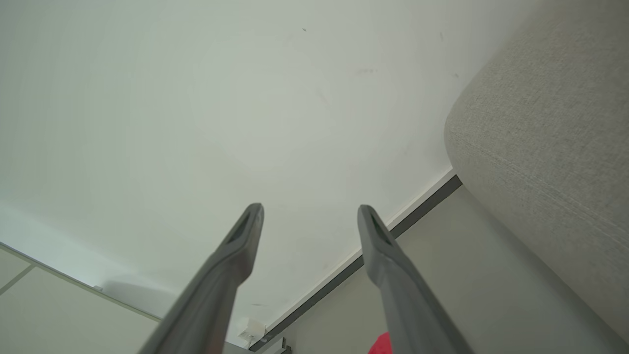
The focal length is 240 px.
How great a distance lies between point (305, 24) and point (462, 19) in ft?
1.13

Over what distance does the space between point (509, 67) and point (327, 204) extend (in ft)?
1.78

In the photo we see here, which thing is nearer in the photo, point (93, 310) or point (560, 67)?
point (560, 67)

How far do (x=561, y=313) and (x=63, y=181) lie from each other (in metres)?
1.28

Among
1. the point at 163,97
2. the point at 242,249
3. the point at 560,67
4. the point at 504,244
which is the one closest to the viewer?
the point at 242,249

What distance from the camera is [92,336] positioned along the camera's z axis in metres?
0.68

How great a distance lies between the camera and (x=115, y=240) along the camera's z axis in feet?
2.76

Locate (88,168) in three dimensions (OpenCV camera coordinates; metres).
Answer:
(-0.683, -0.082, 0.700)

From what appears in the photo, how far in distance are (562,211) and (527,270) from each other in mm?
360

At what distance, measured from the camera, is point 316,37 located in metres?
0.53

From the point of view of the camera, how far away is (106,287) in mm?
969

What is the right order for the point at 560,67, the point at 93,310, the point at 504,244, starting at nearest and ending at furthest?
1. the point at 560,67
2. the point at 504,244
3. the point at 93,310

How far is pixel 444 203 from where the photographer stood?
721mm

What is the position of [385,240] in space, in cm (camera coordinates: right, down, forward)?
(2.7, 1.7, 8.9)

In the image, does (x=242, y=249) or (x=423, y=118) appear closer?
(x=242, y=249)

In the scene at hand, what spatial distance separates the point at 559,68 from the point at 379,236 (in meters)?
0.29

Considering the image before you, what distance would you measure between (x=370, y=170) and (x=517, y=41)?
0.43m

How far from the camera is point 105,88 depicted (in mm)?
587

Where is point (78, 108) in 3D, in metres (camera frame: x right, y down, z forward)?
(-0.628, -0.235, 0.611)

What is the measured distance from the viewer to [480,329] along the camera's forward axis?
46.6 centimetres

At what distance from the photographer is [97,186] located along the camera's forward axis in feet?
2.40

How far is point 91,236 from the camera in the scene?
83.4 cm

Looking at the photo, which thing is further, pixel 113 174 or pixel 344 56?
pixel 113 174
